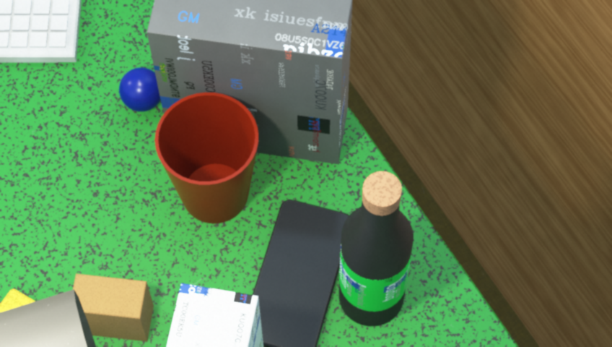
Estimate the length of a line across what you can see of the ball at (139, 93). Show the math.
Physical span ≈ 4.1 cm
Edge pixels: (134, 69), (143, 111)
Span in pixels = √((143 - 134)² + (111 - 69)²) = 43 px
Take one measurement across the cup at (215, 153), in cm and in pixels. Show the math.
Physical span ≈ 8.7 cm
Edge pixels: (169, 178), (257, 131)
Span in pixels = √((257 - 169)² + (178 - 131)²) = 100 px
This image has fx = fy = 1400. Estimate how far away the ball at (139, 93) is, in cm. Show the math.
Distance = focal length · physical span / span in pixels = 1400 · 4.1 / 43 = 133.5 cm
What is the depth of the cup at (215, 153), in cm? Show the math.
Distance = focal length · physical span / span in pixels = 1400 · 8.7 / 100 = 121.8 cm
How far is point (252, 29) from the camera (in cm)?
117.3
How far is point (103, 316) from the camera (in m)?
1.217
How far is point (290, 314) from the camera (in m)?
1.268
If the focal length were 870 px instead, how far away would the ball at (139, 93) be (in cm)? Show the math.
Distance = focal length · physical span / span in pixels = 870 · 4.1 / 43 = 83.0 cm
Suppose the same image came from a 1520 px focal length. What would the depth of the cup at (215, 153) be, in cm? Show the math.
Distance = focal length · physical span / span in pixels = 1520 · 8.7 / 100 = 132.2 cm
